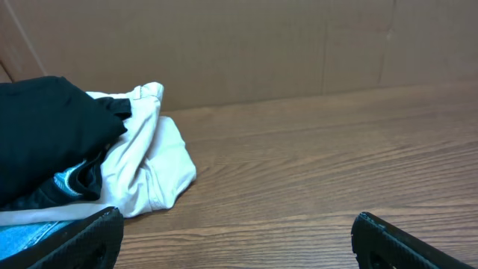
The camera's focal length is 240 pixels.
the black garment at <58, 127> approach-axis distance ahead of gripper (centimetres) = 20.3
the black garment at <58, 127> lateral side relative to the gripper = left
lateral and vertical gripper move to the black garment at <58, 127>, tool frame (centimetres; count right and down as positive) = (-22.7, 5.2)
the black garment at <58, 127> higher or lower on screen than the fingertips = higher
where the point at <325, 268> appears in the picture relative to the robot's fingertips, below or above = below
